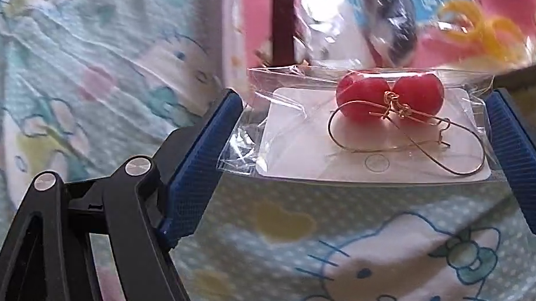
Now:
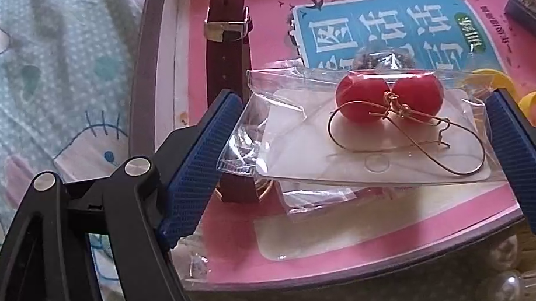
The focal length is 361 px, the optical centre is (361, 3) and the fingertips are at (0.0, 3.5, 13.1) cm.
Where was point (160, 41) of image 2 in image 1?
out of view
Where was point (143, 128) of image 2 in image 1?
[213, 36]
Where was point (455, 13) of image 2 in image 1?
out of view
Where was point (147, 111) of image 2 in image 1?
[216, 24]
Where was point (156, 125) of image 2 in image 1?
[223, 35]
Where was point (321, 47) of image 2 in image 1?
out of view
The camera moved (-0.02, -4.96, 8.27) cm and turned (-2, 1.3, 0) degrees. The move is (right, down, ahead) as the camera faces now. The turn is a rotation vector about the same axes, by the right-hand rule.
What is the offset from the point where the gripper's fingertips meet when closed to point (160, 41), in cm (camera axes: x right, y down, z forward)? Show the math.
Match in image 1: out of view, so can't triangulate
Estimated depth: about 17.1 cm
Right of the camera: about -10.8 cm
Down from the camera: about 2.0 cm
From the fingertips = (right, down, depth) - fingertips = (-10.8, 2.0, 17.1) - (0.0, 3.5, 13.1) = (-10.8, -1.5, 4.0) cm
If I closed now, would that point be between the fingertips? no
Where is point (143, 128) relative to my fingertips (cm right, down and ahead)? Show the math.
Match in image 1: (213, 36)
Lens distortion: too large to triangulate
Estimated depth: about 12.9 cm
Right of the camera: about -9.4 cm
Down from the camera: about 5.4 cm
From the fingertips = (right, down, depth) - fingertips = (-9.4, 5.4, 12.9) - (0.0, 3.5, 13.1) = (-9.4, 1.9, -0.2) cm
If I closed now, would that point be between the fingertips? no
